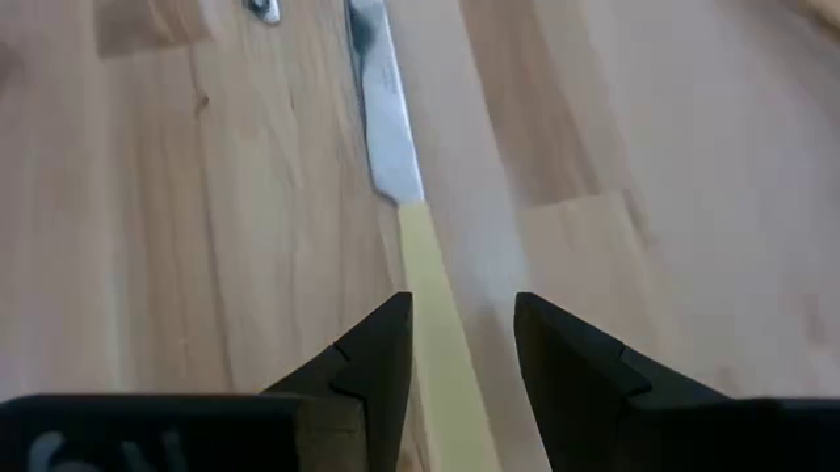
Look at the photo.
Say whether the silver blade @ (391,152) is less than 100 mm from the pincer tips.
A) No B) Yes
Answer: B
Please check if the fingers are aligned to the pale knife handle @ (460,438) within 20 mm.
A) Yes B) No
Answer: B
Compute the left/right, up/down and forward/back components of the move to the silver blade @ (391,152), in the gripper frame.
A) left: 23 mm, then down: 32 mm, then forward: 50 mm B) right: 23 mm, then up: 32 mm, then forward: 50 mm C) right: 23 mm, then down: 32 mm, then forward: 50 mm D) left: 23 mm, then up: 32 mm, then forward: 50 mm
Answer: D
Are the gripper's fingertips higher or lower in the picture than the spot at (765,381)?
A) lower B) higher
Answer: B
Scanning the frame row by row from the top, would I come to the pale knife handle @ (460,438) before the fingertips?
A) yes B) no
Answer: B
